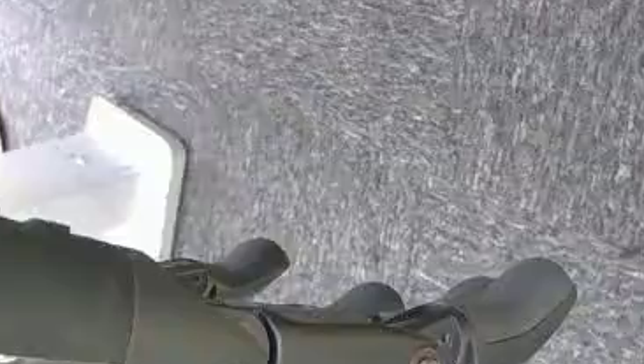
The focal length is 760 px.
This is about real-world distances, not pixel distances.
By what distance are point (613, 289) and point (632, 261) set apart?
4.3cm

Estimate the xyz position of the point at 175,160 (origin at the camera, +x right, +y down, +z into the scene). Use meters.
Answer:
(-0.274, -0.043, 1.456)

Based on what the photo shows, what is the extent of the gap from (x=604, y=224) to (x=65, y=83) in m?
1.373

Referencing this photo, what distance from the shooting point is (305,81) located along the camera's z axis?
1.203m

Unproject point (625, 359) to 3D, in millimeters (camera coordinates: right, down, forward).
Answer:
(345, 200, 867)

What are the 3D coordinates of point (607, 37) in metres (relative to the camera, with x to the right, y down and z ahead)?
(0.321, -0.161, 0.823)

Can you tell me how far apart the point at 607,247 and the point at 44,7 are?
1523 millimetres

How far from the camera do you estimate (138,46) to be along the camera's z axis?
157.5 centimetres

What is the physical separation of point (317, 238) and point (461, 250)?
285 mm

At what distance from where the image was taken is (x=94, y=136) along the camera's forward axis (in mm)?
1611

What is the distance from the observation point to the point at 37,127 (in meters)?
1.961

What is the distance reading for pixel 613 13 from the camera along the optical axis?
815 millimetres

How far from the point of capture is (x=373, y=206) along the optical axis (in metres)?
1.126

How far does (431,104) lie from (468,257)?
20.9 centimetres

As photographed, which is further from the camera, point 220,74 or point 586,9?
point 220,74

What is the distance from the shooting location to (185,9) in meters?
1.433

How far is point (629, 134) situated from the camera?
822 millimetres

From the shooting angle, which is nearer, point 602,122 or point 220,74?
point 602,122

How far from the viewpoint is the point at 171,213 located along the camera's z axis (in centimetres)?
149.8

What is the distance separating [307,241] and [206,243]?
28.5 cm
